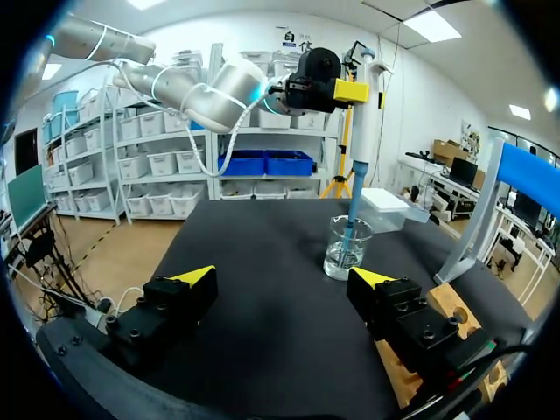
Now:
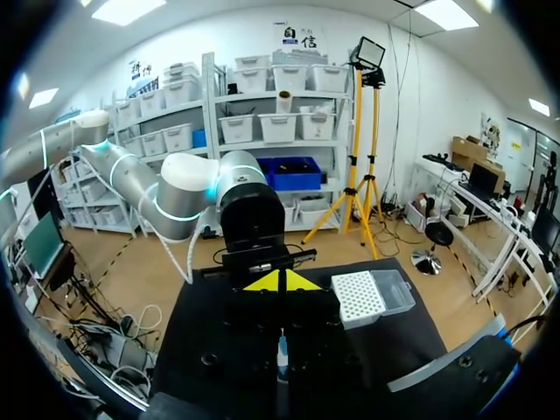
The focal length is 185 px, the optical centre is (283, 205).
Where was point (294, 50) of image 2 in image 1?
[292, 52]
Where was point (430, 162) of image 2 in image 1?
[412, 158]
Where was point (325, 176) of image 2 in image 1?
[314, 166]
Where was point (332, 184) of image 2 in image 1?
[322, 173]
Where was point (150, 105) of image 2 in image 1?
hidden
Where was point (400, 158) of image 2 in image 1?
[384, 157]
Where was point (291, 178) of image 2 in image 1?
[285, 163]
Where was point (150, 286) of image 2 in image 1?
[133, 269]
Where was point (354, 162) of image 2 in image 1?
[344, 150]
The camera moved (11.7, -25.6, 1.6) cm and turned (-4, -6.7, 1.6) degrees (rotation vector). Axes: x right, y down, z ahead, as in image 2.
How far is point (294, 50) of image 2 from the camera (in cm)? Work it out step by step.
In image 1: (292, 52)
Lens distortion: too large to triangulate
Estimated depth ≈ 145.1 cm
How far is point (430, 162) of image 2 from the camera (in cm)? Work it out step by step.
In image 1: (412, 158)
Lens distortion: too large to triangulate
Estimated depth ≈ 154.4 cm
